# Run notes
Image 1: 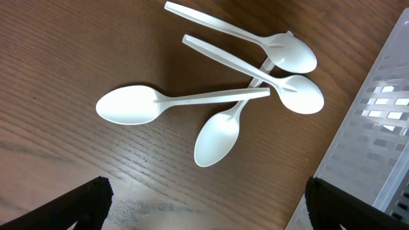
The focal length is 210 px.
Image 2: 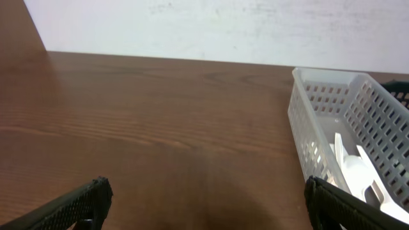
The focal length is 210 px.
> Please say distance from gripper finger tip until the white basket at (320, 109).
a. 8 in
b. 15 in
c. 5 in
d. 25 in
b
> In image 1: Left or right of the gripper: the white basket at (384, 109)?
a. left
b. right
b
